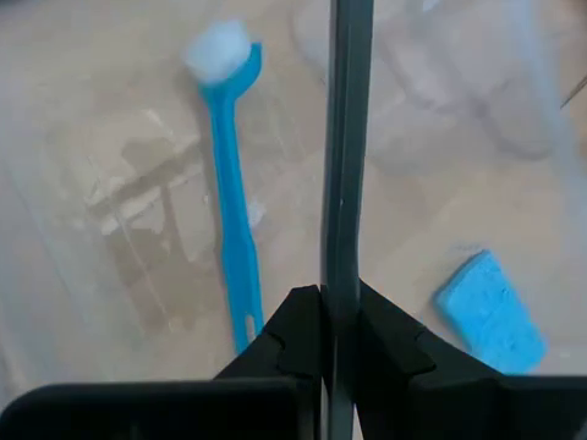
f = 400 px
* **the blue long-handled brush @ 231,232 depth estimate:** 24 centimeters.
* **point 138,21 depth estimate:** 23 centimeters.
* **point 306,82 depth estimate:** 27 centimeters.
